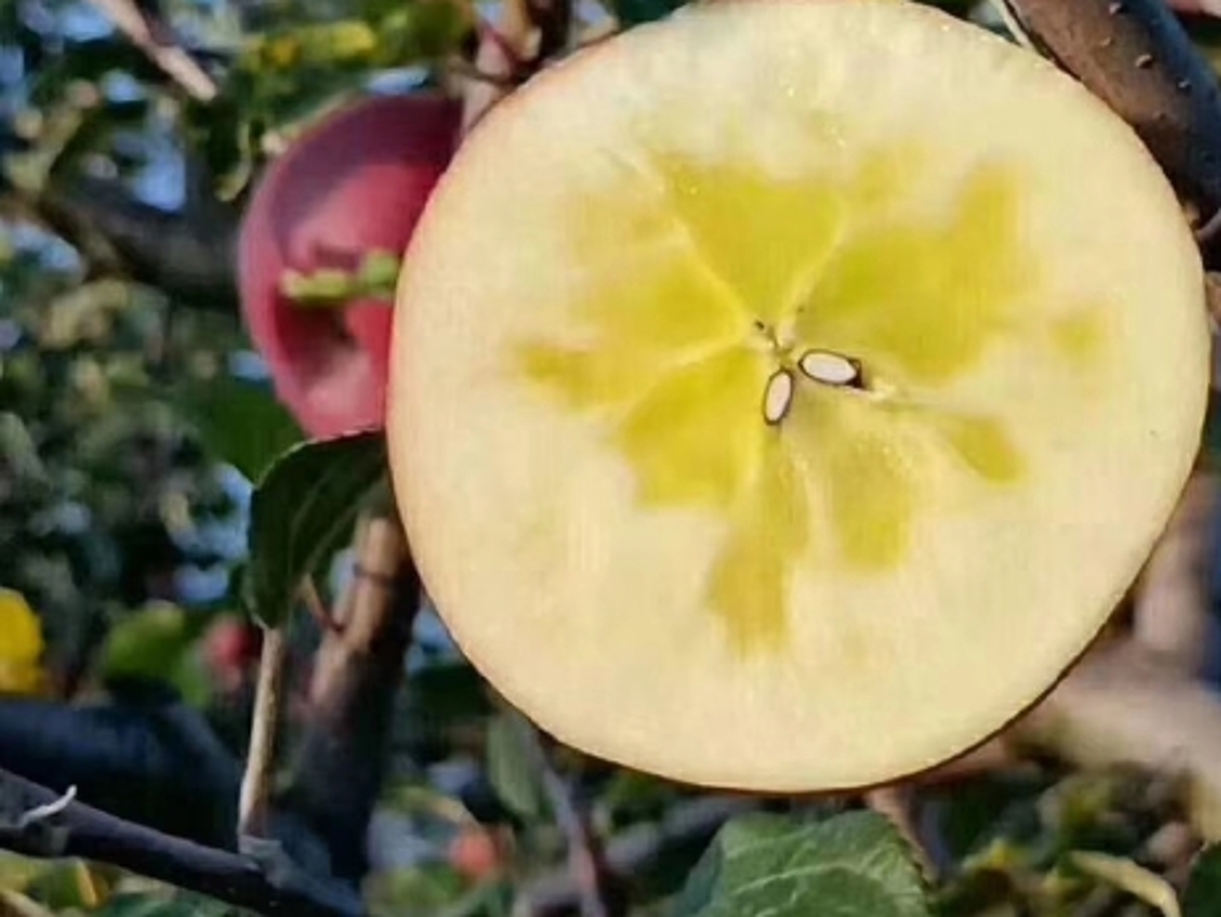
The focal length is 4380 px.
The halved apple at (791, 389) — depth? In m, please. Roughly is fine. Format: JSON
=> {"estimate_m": 0.52}
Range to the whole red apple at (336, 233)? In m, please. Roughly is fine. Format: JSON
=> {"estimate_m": 0.77}
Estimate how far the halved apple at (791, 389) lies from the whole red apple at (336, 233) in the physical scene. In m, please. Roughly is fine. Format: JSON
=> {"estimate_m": 0.26}
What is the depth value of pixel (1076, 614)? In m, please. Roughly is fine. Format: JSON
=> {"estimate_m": 0.51}
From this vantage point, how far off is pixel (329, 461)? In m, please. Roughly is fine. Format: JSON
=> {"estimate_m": 0.62}
